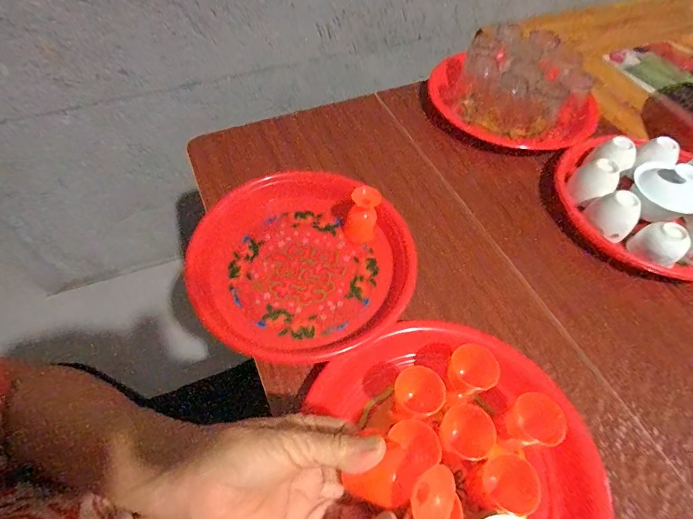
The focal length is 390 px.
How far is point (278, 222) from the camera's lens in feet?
1.65

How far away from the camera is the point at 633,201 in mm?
487

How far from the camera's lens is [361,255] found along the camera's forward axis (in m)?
0.48

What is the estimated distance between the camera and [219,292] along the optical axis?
1.422ft

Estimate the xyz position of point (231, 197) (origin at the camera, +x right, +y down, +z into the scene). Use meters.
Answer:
(-0.149, -0.080, 0.494)

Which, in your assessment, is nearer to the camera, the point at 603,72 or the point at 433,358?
the point at 433,358

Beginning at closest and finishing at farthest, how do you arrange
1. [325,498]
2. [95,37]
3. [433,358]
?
[325,498] → [433,358] → [95,37]

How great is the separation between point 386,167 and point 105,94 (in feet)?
1.71

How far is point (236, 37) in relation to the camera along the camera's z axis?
0.71 meters

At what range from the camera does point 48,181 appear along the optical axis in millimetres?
765

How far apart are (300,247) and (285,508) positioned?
0.971 feet

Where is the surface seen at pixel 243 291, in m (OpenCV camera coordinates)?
(-0.120, 0.037, 0.444)

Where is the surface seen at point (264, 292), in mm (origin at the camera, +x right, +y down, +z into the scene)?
(-96, 39, 445)

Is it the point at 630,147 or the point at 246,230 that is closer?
the point at 246,230

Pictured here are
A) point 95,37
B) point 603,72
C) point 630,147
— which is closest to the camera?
point 630,147

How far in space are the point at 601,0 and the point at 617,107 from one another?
15.16 inches

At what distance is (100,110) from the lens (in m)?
0.69

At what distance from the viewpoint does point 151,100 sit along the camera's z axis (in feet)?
2.39

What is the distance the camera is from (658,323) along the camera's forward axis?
0.47m

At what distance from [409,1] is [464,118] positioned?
30.0cm

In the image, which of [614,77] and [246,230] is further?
[614,77]

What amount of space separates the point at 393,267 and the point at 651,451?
0.30 metres

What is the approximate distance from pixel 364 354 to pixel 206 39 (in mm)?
629
